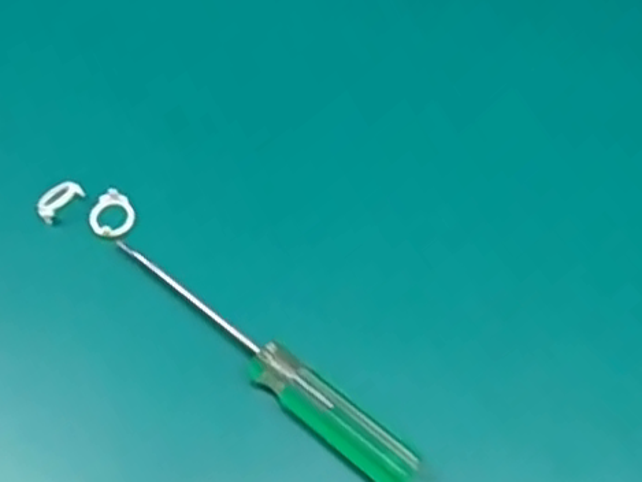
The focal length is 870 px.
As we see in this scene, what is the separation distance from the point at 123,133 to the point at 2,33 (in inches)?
2.97

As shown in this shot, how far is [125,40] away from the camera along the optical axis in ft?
1.401

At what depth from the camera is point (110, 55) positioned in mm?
431

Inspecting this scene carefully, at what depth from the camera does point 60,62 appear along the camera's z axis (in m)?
0.430

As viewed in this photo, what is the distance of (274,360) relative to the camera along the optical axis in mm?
252

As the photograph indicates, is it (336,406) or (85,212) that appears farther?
(85,212)

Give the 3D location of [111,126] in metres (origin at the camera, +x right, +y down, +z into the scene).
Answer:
(-0.108, -0.059, 0.444)

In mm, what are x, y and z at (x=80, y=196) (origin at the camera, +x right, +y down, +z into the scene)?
(-81, -15, 288)

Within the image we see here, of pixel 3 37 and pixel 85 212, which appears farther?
pixel 3 37

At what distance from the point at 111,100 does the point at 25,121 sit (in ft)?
0.145

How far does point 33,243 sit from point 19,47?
9.6 cm

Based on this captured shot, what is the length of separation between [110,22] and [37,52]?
39 mm

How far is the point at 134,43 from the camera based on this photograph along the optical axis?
42.7 centimetres

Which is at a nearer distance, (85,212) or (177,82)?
(85,212)

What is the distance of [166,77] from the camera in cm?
43.1

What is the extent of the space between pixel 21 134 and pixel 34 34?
0.049 meters

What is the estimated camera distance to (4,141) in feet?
1.379

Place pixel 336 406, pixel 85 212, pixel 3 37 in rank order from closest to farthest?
1. pixel 336 406
2. pixel 85 212
3. pixel 3 37

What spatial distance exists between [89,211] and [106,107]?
0.165 meters

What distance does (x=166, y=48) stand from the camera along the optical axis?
1.399 ft

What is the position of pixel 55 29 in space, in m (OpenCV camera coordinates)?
(-0.130, -0.104, 0.420)

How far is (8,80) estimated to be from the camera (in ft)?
1.373

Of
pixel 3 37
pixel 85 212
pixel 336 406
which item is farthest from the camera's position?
pixel 3 37
